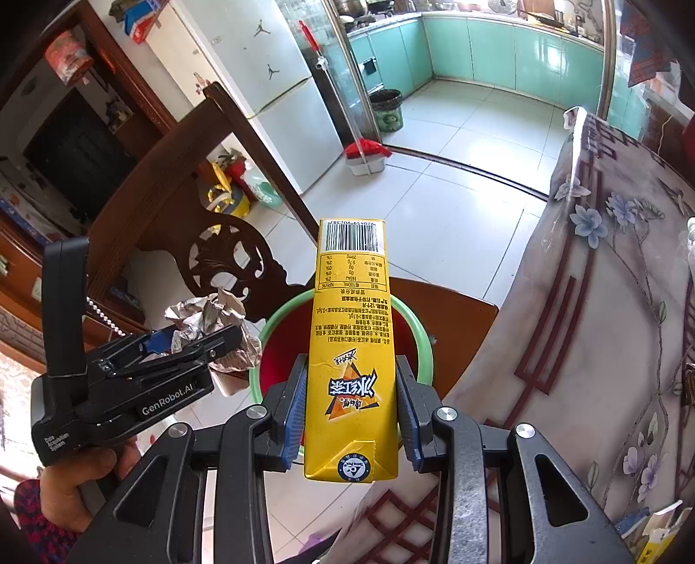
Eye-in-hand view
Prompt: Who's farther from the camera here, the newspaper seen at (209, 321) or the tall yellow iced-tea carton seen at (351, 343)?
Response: newspaper

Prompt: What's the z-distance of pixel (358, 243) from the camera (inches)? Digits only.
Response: 5

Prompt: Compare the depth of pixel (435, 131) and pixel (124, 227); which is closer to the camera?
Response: pixel (124, 227)

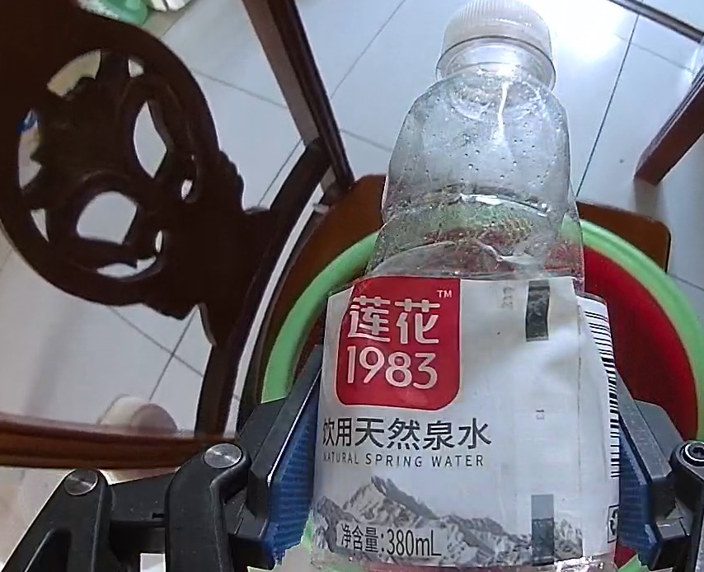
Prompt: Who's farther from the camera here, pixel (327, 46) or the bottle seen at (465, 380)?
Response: pixel (327, 46)

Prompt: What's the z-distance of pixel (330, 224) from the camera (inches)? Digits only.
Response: 22

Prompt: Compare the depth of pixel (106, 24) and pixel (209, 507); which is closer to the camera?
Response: pixel (209, 507)

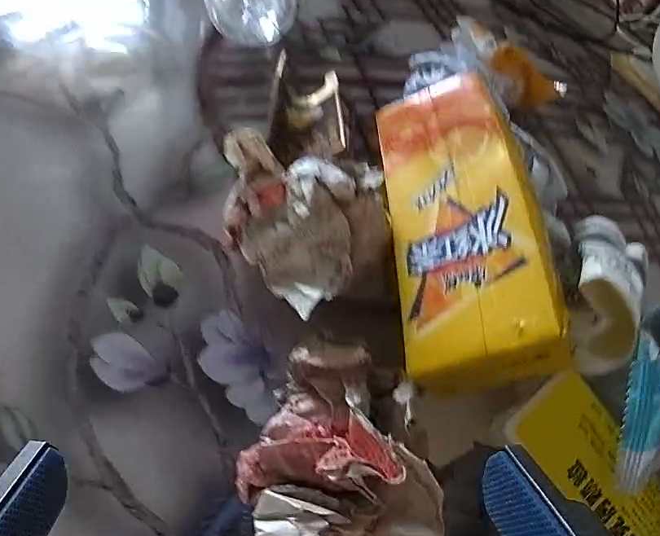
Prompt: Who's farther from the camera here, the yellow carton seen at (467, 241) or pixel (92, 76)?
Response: pixel (92, 76)

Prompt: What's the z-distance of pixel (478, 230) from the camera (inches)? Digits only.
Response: 7

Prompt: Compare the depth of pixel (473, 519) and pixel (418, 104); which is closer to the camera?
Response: pixel (473, 519)

